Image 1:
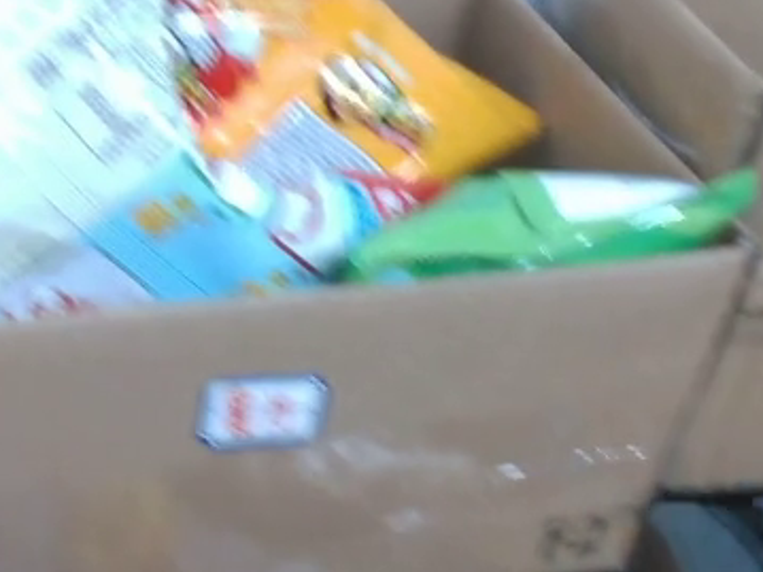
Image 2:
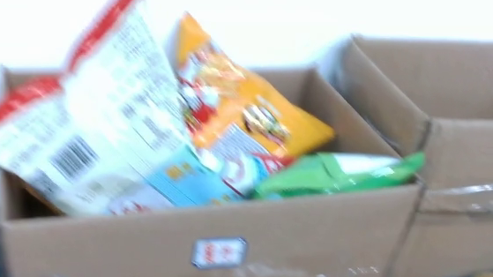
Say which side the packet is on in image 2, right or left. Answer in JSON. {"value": "right"}
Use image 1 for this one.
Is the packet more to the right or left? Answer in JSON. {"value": "right"}
